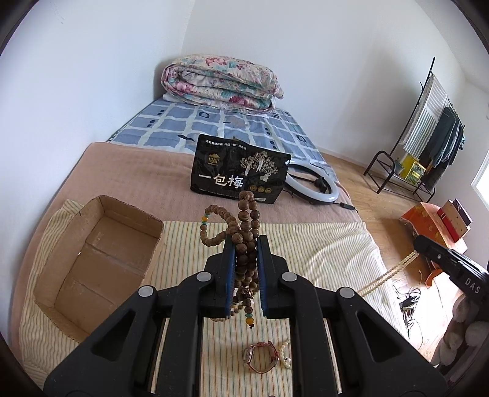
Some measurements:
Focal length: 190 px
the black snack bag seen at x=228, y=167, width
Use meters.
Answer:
0.146 meters
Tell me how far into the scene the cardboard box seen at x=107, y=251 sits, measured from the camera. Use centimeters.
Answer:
27.1 centimeters
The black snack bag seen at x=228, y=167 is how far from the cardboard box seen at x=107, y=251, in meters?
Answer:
0.328 meters
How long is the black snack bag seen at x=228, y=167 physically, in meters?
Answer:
0.232 meters
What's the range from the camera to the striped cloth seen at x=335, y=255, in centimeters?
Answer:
43.2 centimeters
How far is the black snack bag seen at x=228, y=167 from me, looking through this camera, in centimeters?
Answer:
44.8 centimeters
